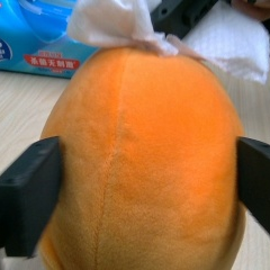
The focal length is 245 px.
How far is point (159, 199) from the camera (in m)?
0.074
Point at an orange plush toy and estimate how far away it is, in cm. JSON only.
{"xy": [141, 163], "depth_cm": 7.5}
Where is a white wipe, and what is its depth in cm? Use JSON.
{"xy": [124, 22], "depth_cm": 10.7}
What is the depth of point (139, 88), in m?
0.083
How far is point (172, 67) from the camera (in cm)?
9.2
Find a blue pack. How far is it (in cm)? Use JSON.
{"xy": [22, 42], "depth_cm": 24.6}
